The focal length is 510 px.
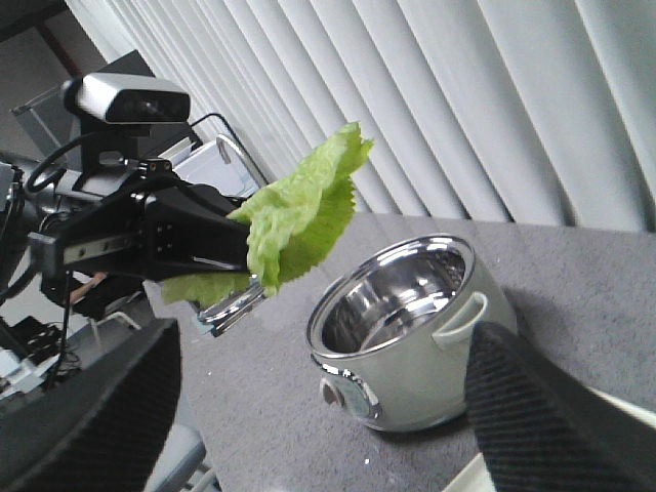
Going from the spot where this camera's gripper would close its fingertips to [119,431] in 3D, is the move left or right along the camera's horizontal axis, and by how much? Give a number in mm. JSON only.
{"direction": "left", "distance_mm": 35}

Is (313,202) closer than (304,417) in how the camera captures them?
Yes

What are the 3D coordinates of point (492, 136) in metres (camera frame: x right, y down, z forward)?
(0.263, -0.152, 0.813)

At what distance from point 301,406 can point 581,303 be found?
416 millimetres

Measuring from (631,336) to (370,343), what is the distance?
1.017 ft

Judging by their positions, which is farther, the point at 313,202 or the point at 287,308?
the point at 287,308

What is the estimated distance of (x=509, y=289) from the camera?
73.8 cm

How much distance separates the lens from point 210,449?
0.794 m

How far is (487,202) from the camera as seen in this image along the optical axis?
930 millimetres

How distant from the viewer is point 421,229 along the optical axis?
3.599ft

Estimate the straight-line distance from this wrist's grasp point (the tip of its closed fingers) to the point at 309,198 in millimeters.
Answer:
158

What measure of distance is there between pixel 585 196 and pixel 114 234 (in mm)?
664

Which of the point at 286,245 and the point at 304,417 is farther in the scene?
the point at 304,417

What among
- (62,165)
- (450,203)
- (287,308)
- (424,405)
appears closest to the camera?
(62,165)

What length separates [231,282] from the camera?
11.92 inches

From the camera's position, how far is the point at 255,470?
695 mm

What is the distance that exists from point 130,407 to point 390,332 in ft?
2.094

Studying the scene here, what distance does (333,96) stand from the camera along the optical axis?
107.9 centimetres

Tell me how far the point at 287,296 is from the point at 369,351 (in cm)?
65.6

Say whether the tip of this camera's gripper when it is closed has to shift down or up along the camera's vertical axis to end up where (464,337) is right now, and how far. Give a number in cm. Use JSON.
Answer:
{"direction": "down", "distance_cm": 7.6}

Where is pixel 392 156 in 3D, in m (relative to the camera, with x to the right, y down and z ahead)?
(0.135, -0.159, 1.067)

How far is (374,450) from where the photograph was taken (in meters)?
0.607

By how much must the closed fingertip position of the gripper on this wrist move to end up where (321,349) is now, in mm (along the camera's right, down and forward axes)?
(-8, 110, 485)

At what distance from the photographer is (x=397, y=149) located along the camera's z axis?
3.337 ft

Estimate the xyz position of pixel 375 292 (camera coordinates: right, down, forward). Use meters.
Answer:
(0.068, 0.087, 0.724)

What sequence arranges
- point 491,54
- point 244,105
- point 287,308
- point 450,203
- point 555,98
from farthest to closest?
point 244,105, point 287,308, point 450,203, point 491,54, point 555,98

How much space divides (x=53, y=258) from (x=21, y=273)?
15.9 cm
